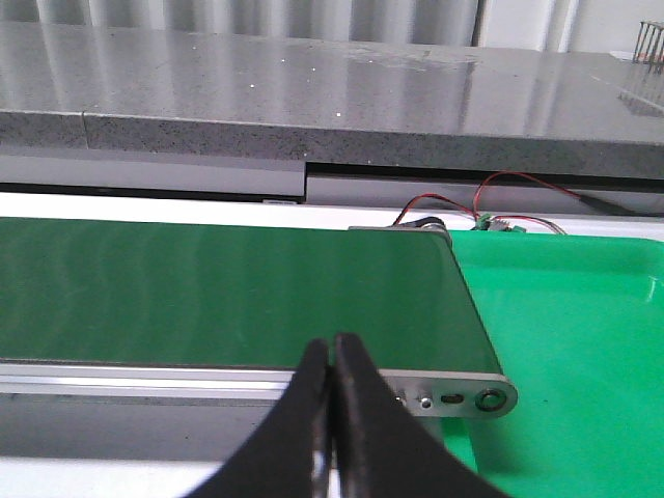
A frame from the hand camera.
The Euclidean distance from the green tray at pixel (581, 354) to the spot at (620, 145) measures 243 mm.
From the lens, the green tray at pixel (581, 354) is about 360 mm away.
Relative to the camera, the spot at (509, 313) sits at a depth of 397 mm.
Between the spot at (72, 368) and the spot at (524, 186), the lens is nearest to the spot at (72, 368).
When the spot at (123, 154) and the spot at (232, 265) are compared by distance to the camera, the closer is the spot at (232, 265).
